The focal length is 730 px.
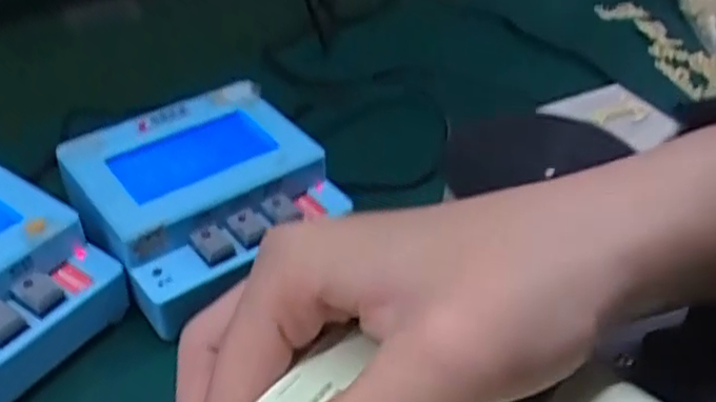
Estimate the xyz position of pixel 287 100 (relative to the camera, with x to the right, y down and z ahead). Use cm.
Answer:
(-4.8, -6.9, 49.7)

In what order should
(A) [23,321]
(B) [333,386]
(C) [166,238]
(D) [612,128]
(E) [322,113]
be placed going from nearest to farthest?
(B) [333,386] → (A) [23,321] → (C) [166,238] → (D) [612,128] → (E) [322,113]

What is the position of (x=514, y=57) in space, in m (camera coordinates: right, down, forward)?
(0.119, -0.109, 0.553)

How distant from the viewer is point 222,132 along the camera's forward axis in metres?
0.35

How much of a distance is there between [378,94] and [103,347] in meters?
0.23

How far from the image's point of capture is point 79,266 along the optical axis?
0.998ft

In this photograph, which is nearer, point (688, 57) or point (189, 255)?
point (189, 255)

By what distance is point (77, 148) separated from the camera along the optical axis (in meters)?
0.33

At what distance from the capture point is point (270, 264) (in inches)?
6.90

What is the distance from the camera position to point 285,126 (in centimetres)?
35.4

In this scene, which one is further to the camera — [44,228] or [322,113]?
[322,113]

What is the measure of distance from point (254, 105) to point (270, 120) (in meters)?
0.01

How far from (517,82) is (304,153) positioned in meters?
0.29

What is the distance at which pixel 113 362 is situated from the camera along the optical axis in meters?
0.30

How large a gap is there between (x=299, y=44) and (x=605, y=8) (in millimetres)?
263

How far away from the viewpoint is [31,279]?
287mm

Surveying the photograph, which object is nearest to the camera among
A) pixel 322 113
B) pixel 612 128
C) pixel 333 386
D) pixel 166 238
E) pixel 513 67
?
pixel 333 386

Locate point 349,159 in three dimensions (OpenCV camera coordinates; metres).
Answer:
(-0.006, -0.028, 0.488)

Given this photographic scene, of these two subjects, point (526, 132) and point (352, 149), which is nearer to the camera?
point (526, 132)

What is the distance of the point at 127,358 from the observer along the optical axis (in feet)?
1.00

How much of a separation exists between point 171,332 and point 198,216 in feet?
0.16

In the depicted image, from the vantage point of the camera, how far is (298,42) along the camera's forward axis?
1.538 ft
